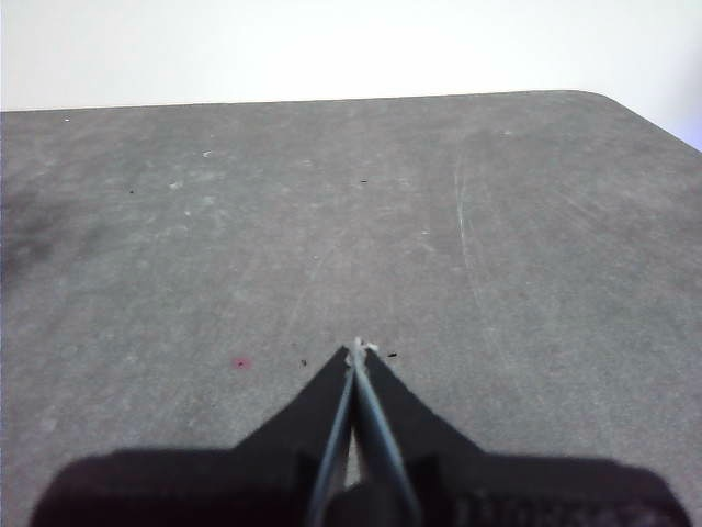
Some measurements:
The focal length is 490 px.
The surface at (561,202) is how far from the camera? 17.9 inches
The surface at (542,382) is how far from the camera? 10.9 inches
The surface at (480,282) is how far from the camera? 14.0 inches
